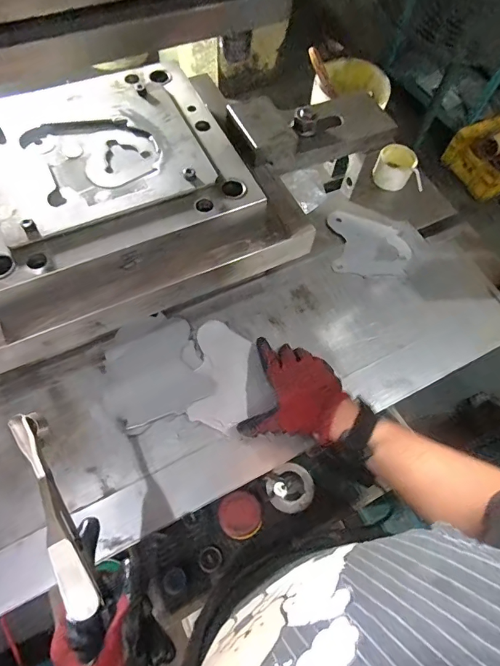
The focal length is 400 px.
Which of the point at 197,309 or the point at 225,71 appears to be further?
the point at 225,71

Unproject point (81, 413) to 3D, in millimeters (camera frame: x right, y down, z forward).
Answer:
(-225, 108, 539)

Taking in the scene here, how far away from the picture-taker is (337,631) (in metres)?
0.224

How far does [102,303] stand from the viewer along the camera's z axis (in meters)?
0.472

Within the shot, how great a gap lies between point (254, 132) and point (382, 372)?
15.31 inches

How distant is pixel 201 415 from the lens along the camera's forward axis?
1.760ft

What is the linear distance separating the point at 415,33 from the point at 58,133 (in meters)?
2.093

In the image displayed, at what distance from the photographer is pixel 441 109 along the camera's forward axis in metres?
2.239

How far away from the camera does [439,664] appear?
0.609 ft

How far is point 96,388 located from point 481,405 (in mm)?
1388

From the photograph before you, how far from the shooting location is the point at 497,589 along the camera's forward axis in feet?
0.650

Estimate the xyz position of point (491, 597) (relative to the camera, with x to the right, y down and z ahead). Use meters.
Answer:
(0.118, 0.129, 0.197)

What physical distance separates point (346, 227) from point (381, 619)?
1.995 ft

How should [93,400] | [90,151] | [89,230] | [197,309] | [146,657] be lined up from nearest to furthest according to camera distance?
[146,657] < [89,230] < [90,151] < [93,400] < [197,309]

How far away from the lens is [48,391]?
0.552 metres

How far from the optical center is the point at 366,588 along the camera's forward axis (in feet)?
0.797

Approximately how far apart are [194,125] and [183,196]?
12.3cm

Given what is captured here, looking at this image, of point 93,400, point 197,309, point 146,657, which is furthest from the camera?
point 197,309

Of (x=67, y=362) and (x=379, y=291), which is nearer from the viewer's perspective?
(x=67, y=362)

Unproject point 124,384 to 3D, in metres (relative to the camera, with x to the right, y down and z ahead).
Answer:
(-0.172, 0.070, 0.552)

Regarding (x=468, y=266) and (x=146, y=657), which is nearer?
(x=146, y=657)

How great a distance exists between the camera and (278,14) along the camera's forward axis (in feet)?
2.526

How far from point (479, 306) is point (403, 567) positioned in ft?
1.744
